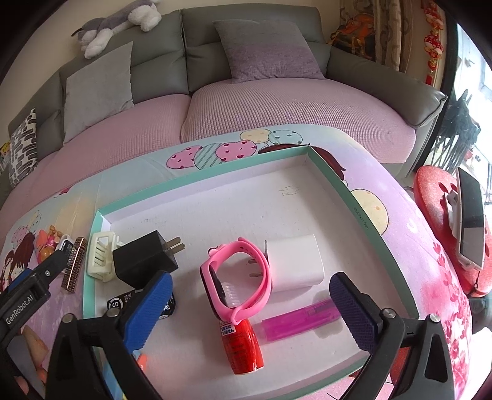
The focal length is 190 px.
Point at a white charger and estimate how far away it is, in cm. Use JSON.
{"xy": [295, 265], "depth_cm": 13.7}
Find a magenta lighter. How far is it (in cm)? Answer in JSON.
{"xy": [301, 320], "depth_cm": 12.7}
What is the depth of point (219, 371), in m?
0.114
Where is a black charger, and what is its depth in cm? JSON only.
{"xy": [144, 262], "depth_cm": 13.7}
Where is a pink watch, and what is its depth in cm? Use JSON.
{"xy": [243, 277], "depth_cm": 16.1}
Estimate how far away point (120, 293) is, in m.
0.155
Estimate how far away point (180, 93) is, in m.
0.697
